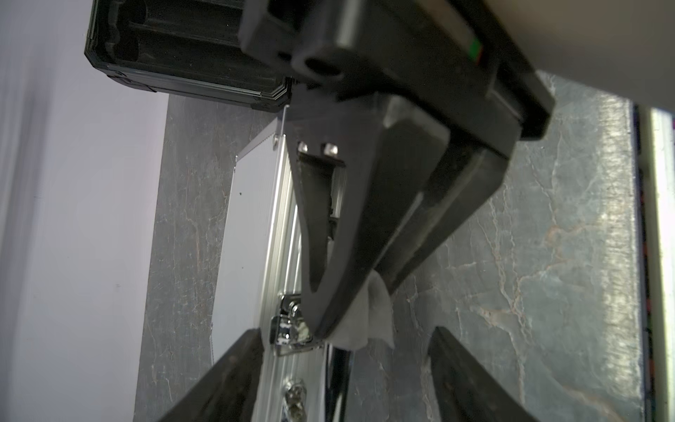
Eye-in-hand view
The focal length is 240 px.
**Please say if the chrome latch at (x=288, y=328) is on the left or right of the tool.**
Left.

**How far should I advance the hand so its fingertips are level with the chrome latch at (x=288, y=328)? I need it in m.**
Something like 0.009 m.

